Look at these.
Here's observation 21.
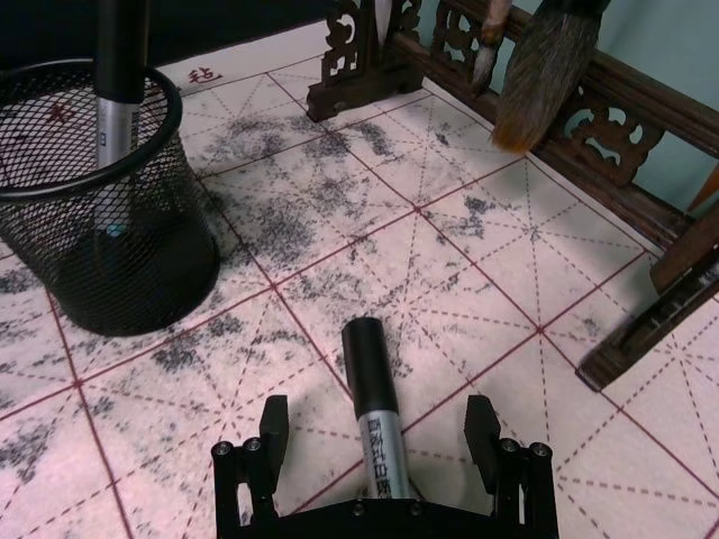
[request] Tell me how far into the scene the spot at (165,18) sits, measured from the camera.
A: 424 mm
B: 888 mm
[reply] A: 424 mm
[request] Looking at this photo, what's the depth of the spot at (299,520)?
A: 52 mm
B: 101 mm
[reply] B: 101 mm
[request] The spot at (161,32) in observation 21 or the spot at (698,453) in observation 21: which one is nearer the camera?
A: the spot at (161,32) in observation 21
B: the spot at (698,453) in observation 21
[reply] B: the spot at (698,453) in observation 21
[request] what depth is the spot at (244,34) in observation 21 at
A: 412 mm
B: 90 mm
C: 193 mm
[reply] A: 412 mm
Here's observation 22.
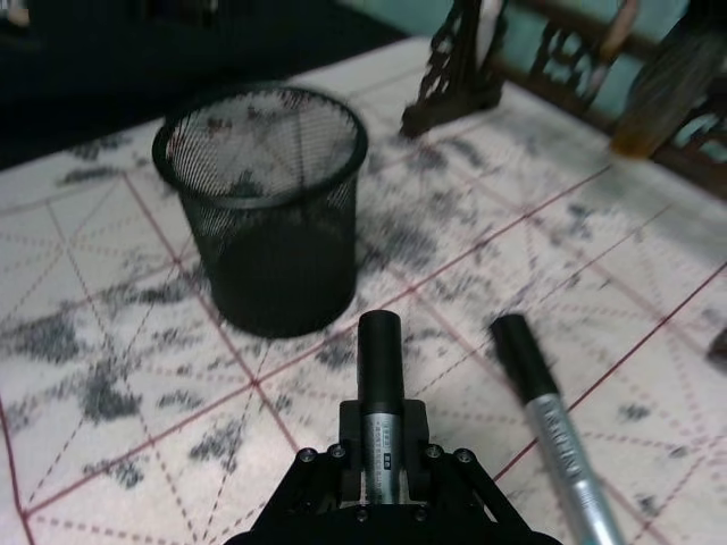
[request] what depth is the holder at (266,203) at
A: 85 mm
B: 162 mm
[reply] B: 162 mm
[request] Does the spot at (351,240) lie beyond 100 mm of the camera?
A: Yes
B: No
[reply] A: Yes
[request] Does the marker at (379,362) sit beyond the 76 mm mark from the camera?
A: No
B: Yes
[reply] B: Yes
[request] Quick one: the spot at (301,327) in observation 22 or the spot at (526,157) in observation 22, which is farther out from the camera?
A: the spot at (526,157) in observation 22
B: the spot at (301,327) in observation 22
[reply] A: the spot at (526,157) in observation 22
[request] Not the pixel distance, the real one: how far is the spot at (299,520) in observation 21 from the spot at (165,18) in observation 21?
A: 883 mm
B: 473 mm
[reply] B: 473 mm
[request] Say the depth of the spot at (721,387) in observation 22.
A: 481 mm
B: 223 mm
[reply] B: 223 mm
